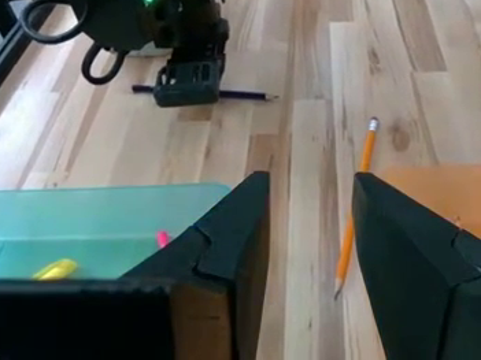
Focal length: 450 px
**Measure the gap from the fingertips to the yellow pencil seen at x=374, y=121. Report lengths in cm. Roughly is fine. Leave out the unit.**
36

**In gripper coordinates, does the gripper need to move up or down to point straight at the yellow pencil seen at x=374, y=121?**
down

